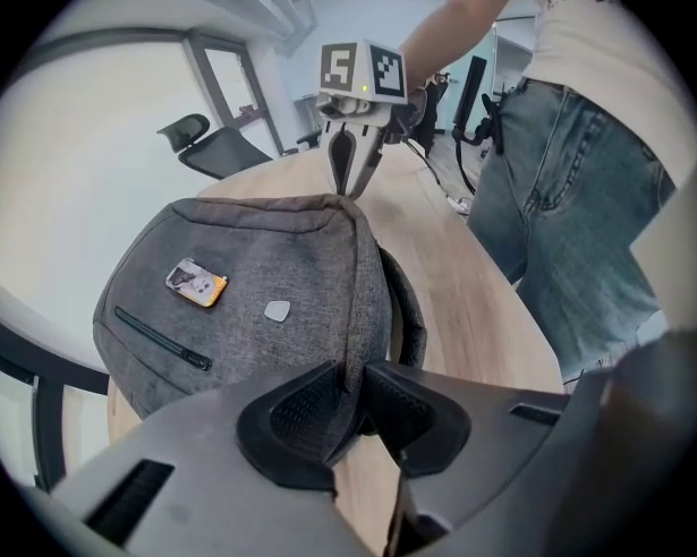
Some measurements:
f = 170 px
Q: The spot at <271, 289> is how far from the camera?
A: 15.9 cm
Q: Estimate the camera's range to the spot at <269, 191>.
A: 34.4 cm
Q: Which is farther out, the spot at <309, 311> or the spot at <245, 136>?
A: the spot at <245, 136>
Q: From the camera's point of view, is the spot at <241, 214> more than 10 cm away? (Y/N)
A: Y
